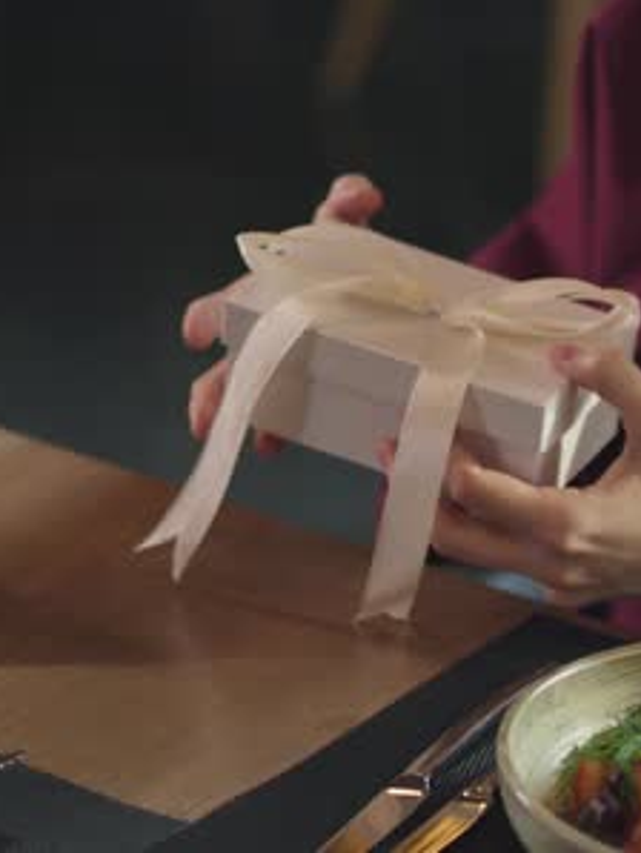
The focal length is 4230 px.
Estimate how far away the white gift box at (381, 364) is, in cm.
189.6
